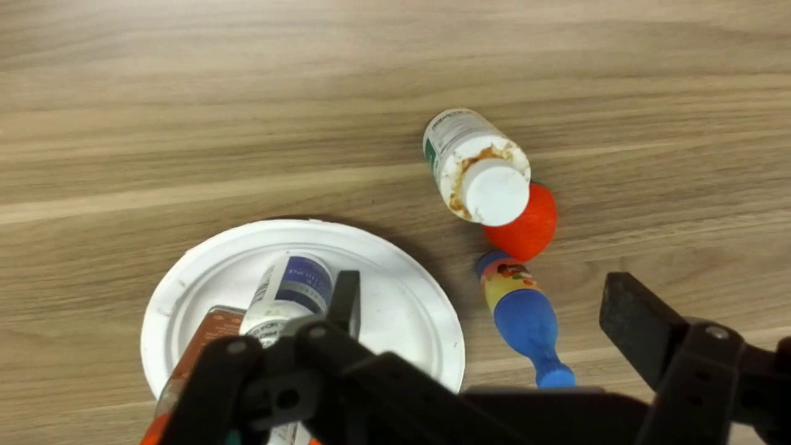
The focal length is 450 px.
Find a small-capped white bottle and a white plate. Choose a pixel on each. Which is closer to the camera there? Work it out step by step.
Small-capped white bottle: at (479, 164), depth ≈ 19.2 cm
White plate: at (410, 326), depth ≈ 32.2 cm
Comparison: 19.2 < 32.2
Answer: small-capped white bottle
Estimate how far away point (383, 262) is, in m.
0.282
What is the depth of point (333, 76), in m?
0.256
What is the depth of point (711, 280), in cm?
32.3
